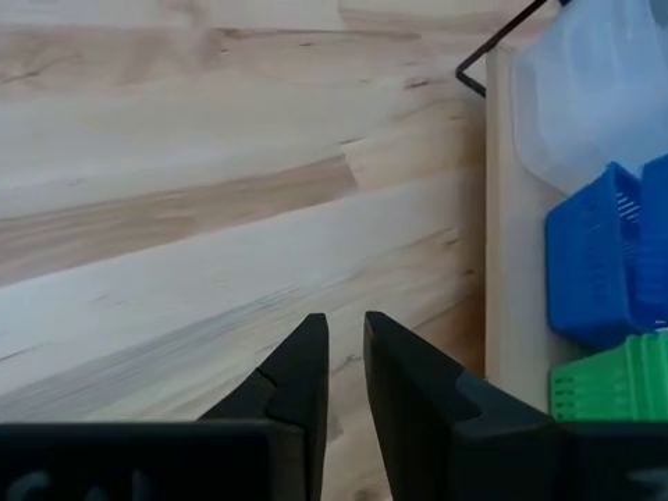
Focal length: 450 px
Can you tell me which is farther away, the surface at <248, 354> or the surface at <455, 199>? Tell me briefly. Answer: Looks like the surface at <455, 199>.
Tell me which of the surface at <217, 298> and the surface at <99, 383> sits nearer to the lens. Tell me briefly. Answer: The surface at <99, 383>, it seems.
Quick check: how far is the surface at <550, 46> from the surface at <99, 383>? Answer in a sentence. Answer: I'd say 38.0 centimeters.
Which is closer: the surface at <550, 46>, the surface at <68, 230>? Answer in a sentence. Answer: The surface at <68, 230> is the nearer one.
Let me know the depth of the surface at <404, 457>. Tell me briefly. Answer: Roughly 7.8 centimeters.
